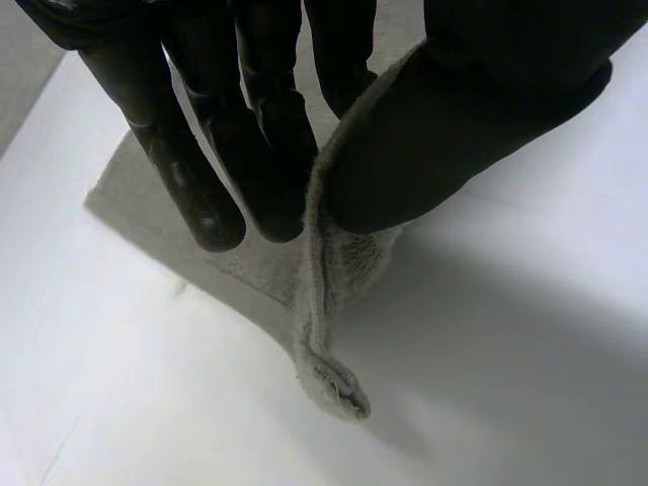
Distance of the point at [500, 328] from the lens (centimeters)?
17.2 centimeters
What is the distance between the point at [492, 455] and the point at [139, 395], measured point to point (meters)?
0.217 meters
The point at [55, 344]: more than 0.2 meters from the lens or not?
yep
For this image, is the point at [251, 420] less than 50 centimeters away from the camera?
yep
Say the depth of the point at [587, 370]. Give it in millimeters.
155 millimeters
